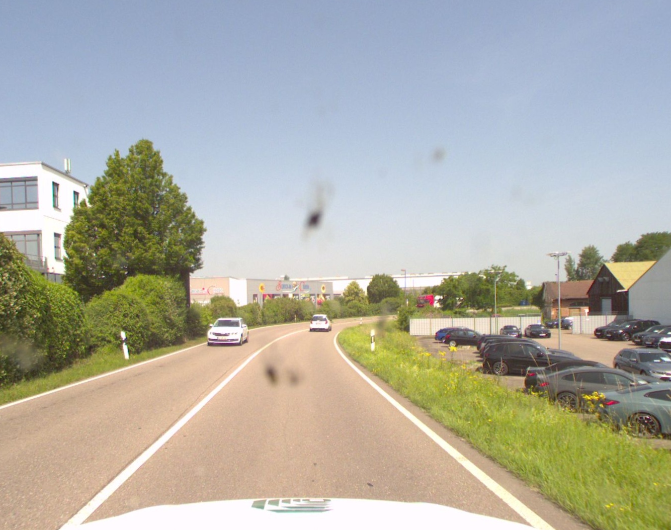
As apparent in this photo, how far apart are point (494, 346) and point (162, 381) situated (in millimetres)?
19773

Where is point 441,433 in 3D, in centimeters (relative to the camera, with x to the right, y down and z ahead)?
(132, 214, 628)

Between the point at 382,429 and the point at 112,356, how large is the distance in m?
12.7

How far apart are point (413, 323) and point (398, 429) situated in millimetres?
55576

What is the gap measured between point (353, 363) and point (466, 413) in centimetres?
898

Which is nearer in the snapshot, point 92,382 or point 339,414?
point 339,414

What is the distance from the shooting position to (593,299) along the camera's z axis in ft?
233

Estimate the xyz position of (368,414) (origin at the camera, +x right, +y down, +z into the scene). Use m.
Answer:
(0.47, 2.31, 7.56)

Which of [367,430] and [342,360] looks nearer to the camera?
[367,430]

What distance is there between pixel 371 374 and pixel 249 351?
944 cm

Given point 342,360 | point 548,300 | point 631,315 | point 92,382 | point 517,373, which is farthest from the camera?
point 548,300

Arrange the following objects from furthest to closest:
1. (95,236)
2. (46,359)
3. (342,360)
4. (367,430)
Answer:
1. (95,236)
2. (342,360)
3. (46,359)
4. (367,430)

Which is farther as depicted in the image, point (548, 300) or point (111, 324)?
point (548, 300)

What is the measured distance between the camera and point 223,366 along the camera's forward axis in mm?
14802

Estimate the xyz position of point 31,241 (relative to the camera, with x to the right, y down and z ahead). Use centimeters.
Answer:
(-2396, -192, 3612)

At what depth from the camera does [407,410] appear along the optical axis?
25.9 feet

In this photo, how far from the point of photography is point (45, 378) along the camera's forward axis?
37.6ft

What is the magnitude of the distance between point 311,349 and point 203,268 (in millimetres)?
8638

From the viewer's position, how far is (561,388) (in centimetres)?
1675

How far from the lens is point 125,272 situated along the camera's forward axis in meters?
24.1

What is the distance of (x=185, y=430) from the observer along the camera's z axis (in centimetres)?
633

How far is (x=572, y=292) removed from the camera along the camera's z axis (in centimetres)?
8086

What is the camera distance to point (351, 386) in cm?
1049
